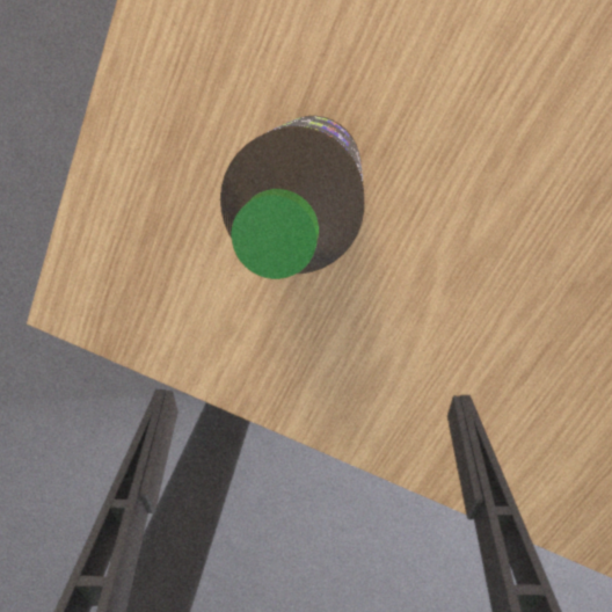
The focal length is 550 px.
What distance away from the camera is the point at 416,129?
0.363m

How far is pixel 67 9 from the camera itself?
0.941m

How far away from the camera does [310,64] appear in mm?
354

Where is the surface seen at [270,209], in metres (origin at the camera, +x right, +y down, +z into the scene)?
(-0.012, -0.033, 0.188)

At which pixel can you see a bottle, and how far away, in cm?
[283,216], 18.9 cm

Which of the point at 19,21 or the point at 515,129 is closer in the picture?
the point at 515,129

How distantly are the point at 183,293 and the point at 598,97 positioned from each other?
1.025 ft

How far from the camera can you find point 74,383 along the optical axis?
121.3 cm

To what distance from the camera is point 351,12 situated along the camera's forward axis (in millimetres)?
342

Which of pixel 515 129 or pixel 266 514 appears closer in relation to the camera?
pixel 515 129

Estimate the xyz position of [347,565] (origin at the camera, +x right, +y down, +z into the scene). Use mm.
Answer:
(101, 638, 1343)

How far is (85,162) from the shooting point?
389 millimetres

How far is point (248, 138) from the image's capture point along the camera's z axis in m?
0.374

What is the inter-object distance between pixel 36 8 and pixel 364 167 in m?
0.863

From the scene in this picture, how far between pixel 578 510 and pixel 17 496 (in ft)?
4.342

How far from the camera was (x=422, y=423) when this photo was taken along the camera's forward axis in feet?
1.457

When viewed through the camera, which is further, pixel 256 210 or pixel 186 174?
pixel 186 174

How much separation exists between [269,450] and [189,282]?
0.891m
